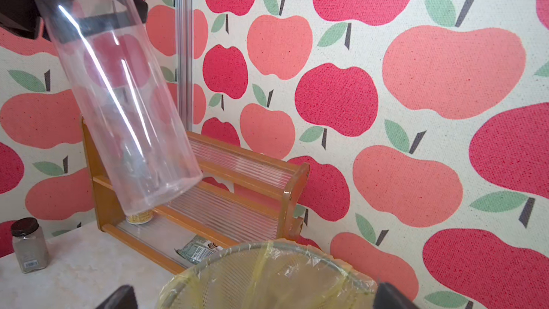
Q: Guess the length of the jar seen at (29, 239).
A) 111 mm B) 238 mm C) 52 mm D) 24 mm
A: A) 111 mm
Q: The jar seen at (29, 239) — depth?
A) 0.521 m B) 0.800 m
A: A) 0.521 m
